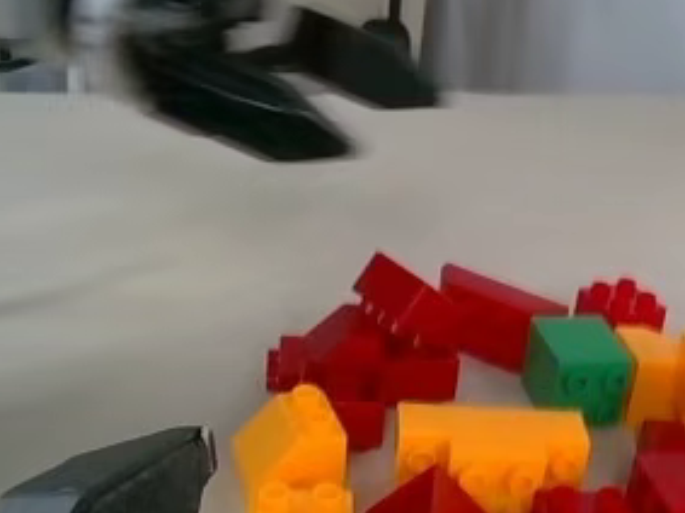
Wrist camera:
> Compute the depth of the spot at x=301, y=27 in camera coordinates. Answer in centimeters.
39
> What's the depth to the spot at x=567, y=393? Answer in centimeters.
35
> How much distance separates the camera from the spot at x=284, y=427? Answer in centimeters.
30
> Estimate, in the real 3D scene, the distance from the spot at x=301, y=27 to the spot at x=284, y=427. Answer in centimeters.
17
